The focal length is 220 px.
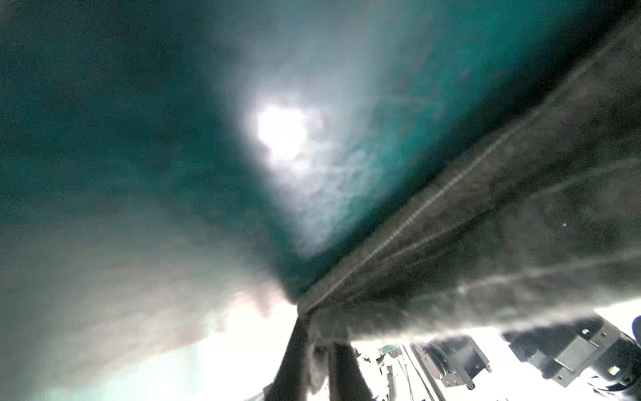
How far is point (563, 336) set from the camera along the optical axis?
199 millimetres

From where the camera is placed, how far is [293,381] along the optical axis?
62 millimetres

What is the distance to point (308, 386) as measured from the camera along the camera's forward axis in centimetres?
6.9

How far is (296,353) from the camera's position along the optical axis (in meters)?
0.071

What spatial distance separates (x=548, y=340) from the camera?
203 mm

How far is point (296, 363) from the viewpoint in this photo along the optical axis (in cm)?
6.7

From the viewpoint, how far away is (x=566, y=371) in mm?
186

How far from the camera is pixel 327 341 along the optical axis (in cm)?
7.7
